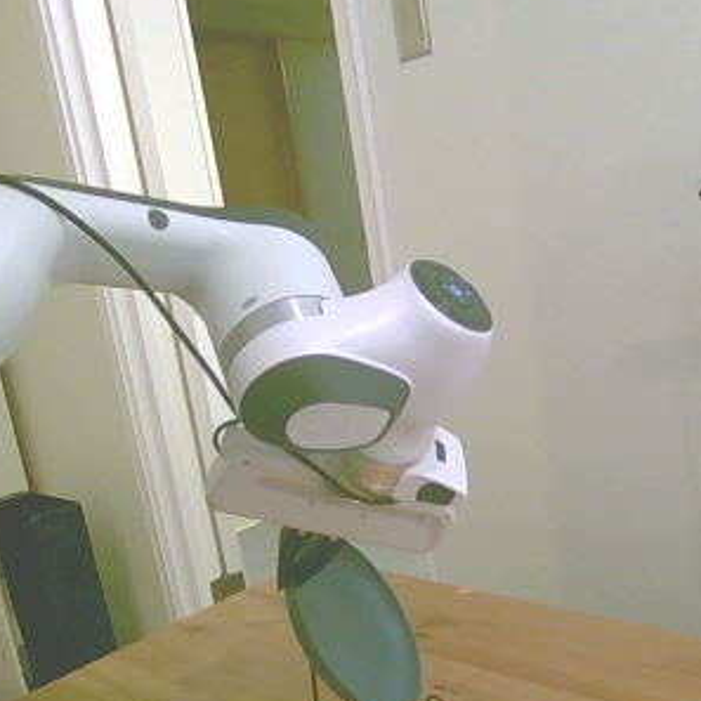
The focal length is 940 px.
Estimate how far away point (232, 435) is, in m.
0.695
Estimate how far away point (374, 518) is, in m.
0.757
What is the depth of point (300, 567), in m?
0.809
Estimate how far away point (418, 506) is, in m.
0.736
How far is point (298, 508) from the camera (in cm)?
74.0
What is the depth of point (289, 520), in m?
0.749
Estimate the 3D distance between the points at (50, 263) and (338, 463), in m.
0.247
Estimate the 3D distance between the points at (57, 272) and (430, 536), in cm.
36.1
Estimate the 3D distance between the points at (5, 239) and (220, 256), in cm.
17.2
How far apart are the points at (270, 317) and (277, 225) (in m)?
0.086
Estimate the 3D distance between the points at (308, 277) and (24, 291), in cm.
18.7
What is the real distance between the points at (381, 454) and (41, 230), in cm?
26.8
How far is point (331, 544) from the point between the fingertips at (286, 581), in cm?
7.9
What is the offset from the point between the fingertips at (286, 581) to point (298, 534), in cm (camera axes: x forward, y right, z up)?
-6.3, 2.1, 4.8
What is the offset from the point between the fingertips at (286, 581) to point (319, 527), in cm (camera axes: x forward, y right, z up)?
-7.9, 4.1, 5.5
